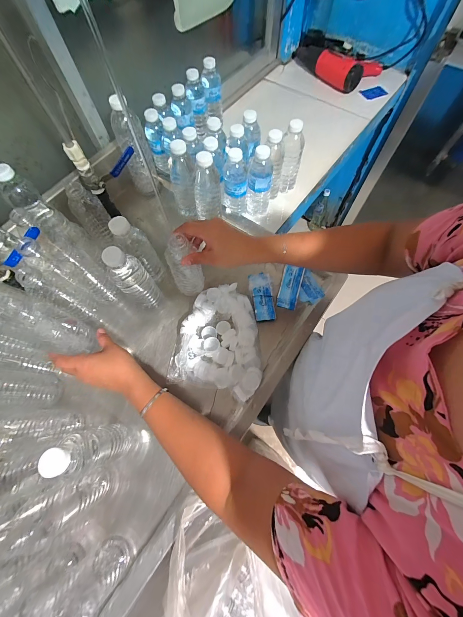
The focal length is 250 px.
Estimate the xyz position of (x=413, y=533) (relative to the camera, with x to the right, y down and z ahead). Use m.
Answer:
(0.110, 0.136, 0.150)

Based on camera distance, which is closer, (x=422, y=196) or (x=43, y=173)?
(x=43, y=173)

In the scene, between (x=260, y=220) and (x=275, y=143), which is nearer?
(x=275, y=143)

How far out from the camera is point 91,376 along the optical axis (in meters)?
0.381

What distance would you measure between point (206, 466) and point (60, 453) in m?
0.176

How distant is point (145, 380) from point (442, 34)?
1.279 m

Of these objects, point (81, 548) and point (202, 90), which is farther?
point (202, 90)

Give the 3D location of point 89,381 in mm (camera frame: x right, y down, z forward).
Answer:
(-219, 113, 386)

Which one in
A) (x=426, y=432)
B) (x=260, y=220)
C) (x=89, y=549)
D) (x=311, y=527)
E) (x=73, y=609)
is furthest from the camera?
(x=260, y=220)

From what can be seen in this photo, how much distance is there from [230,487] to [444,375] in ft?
0.790

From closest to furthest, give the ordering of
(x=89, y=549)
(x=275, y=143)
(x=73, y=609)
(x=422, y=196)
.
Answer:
(x=73, y=609) → (x=89, y=549) → (x=275, y=143) → (x=422, y=196)

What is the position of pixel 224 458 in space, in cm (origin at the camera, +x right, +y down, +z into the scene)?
(-0.9, 18.4, 30.6)

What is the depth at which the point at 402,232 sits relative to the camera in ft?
1.200

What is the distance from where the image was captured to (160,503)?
0.461 meters

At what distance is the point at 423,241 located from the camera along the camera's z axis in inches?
11.87

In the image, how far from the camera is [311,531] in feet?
0.642

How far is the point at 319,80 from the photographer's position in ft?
2.794

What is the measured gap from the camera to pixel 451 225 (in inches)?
10.65

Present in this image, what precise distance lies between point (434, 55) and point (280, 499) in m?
1.225

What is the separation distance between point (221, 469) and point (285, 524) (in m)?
0.103

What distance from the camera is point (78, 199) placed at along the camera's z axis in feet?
1.526

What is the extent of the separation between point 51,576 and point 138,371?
1.082 feet

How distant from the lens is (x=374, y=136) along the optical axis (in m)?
1.047
